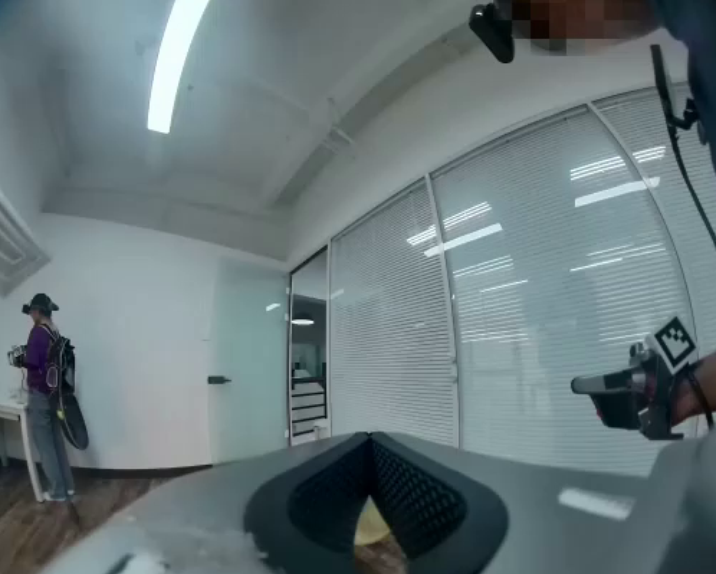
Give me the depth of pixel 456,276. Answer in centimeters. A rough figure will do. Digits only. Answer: 118
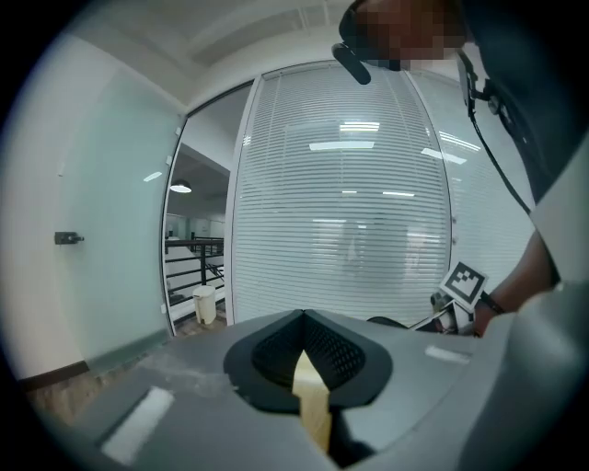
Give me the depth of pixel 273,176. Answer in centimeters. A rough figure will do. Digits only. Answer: 68
